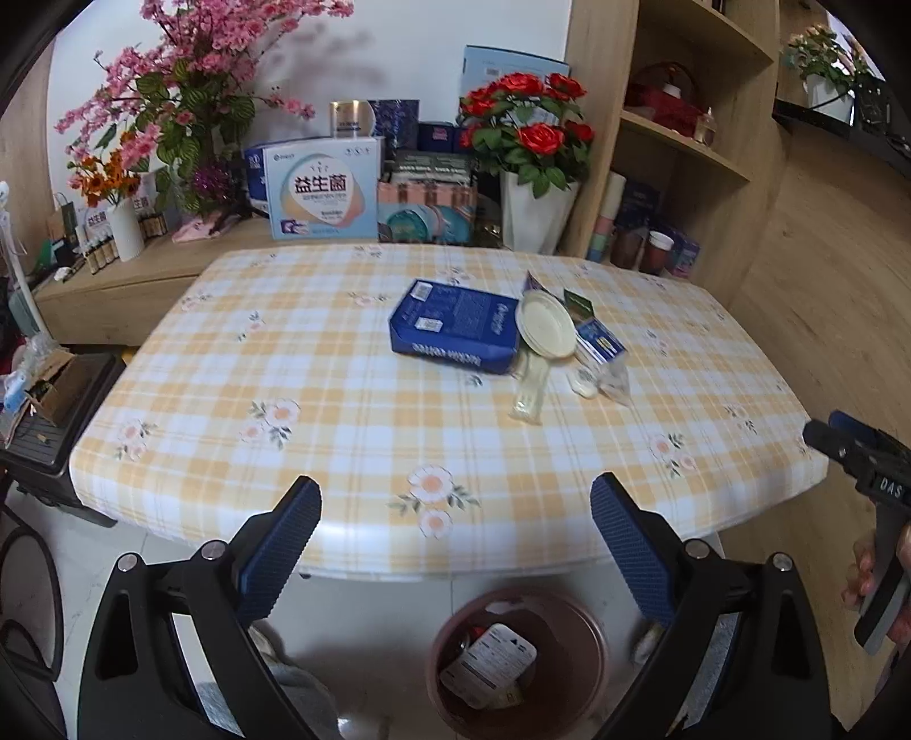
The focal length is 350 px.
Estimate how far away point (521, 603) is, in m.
0.478
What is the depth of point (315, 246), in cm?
63.7
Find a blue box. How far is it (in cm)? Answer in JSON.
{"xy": [444, 322], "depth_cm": 41.3}
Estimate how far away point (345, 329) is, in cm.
44.7
